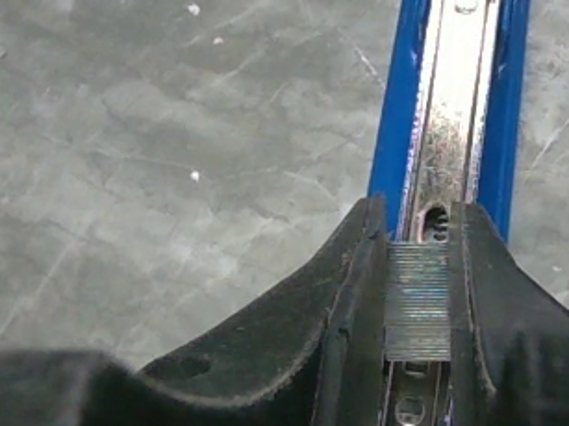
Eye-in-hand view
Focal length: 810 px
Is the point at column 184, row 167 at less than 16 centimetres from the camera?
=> Nope
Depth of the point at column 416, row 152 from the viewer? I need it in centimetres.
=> About 17.1 centimetres
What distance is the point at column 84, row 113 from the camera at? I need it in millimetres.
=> About 218 millimetres
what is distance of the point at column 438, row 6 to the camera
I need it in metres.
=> About 0.175 metres
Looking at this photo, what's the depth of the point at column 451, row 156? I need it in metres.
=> About 0.170 metres
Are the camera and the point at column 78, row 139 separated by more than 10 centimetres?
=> Yep
